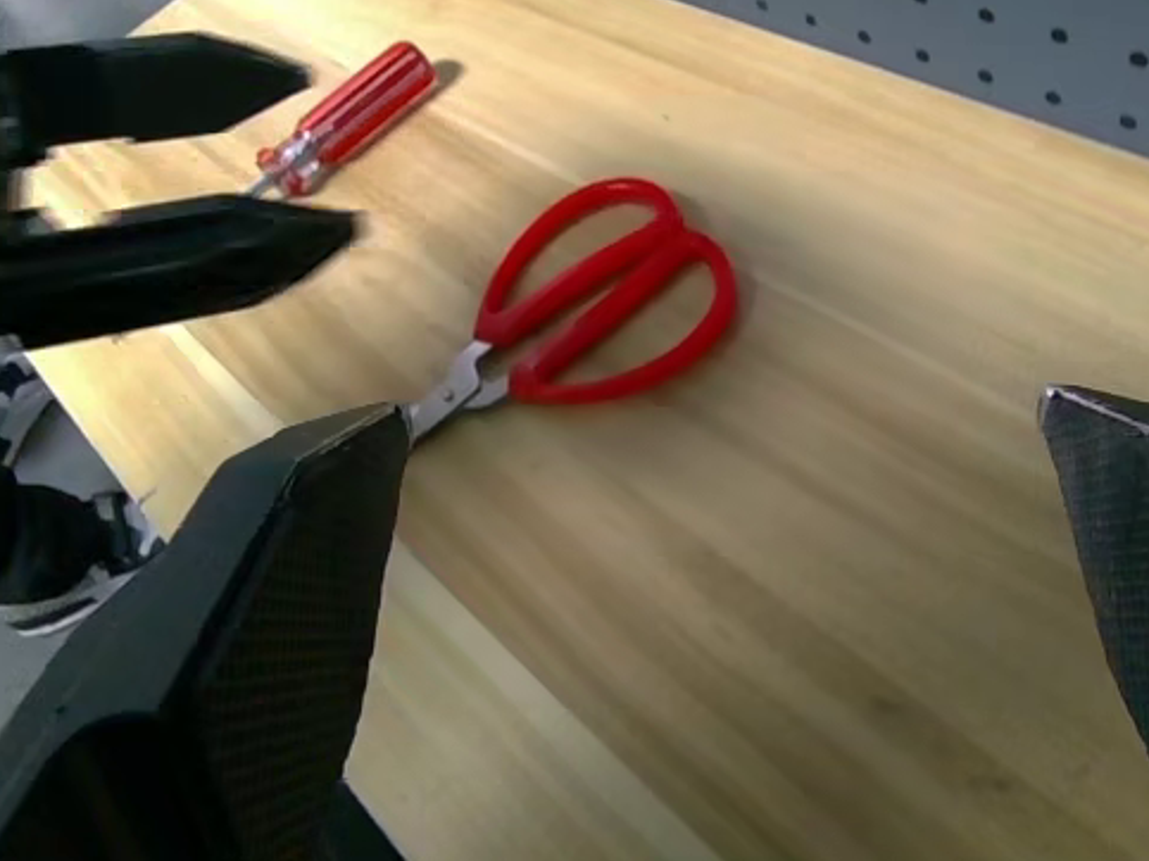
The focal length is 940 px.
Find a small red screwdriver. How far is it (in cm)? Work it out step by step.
Position in the image: (398, 77)
Edges: (319, 103), (358, 150)
Apparent size = √((358 - 319)² + (150 - 103)²) = 61 px
Physical size ≈ 2.6 cm
Depth = focal length × physical size / apparent size = 940 × 2.6 / 61 = 40.1 cm
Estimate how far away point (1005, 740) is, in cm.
22.7
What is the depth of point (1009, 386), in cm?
27.6
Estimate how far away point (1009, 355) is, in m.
0.281
